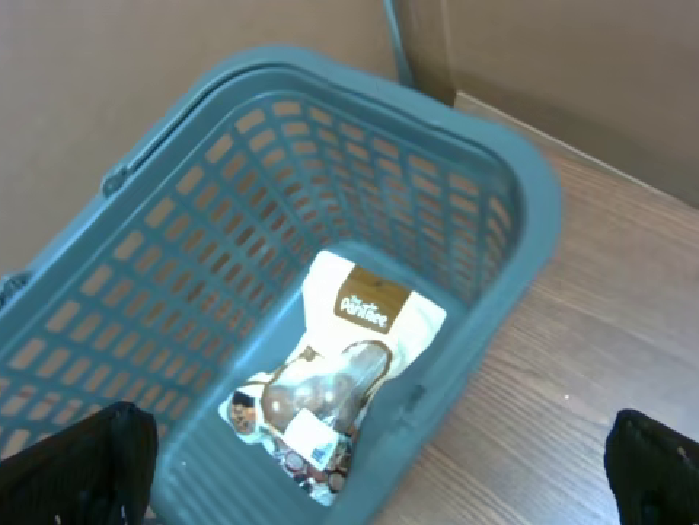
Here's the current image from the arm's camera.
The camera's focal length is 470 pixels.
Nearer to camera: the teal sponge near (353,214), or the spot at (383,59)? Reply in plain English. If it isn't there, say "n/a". n/a
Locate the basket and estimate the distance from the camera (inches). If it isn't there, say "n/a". (520,191), 10 inches
